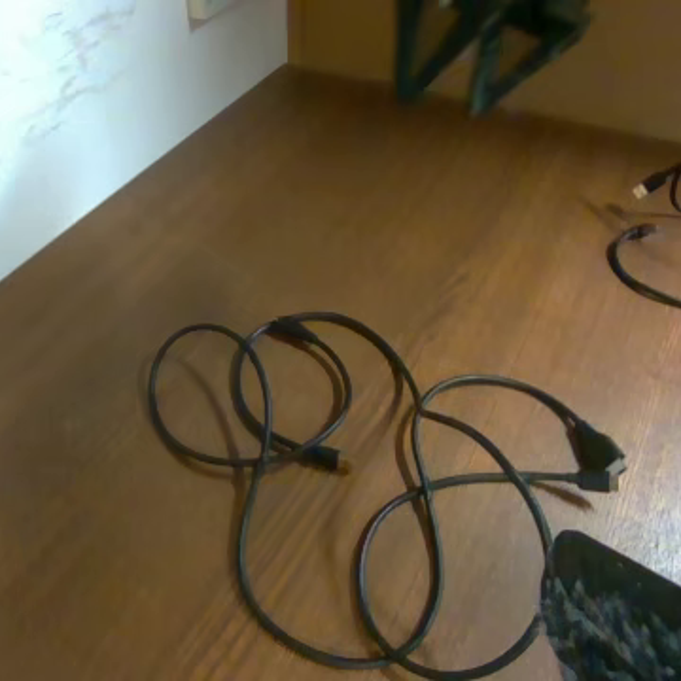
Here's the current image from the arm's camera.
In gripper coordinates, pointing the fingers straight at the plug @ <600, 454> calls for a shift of 25.6 centimetres to the right and 20.5 centimetres down.
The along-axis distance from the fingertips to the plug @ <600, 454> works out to 30.3 centimetres.
